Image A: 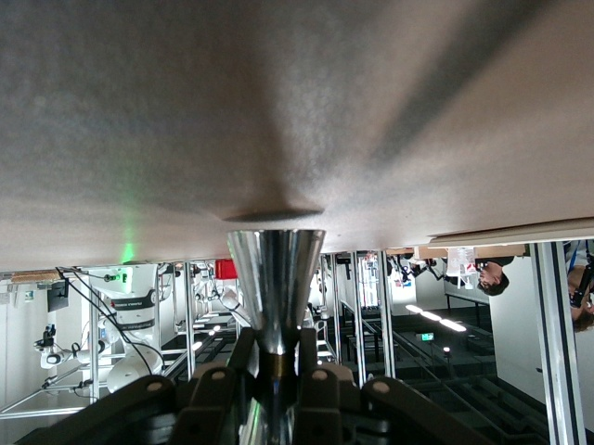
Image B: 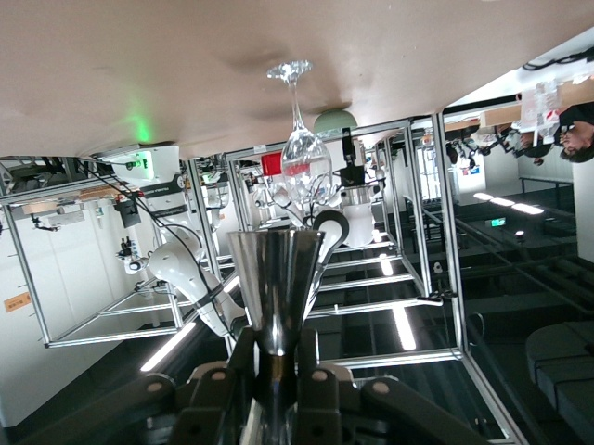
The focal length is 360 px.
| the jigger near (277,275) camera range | 5.3 in |
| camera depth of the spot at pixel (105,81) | 16.7 in |
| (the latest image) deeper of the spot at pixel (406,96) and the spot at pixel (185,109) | The spot at pixel (406,96) |
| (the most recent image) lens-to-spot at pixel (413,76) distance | 29.0 in |
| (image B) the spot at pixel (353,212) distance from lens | 39.1 in |
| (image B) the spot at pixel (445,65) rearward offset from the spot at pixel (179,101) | 3.8 in |
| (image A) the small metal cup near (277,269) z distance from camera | 5.2 in |
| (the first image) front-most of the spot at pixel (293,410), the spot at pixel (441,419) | The spot at pixel (441,419) |
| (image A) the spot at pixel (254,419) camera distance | 5.3 in |
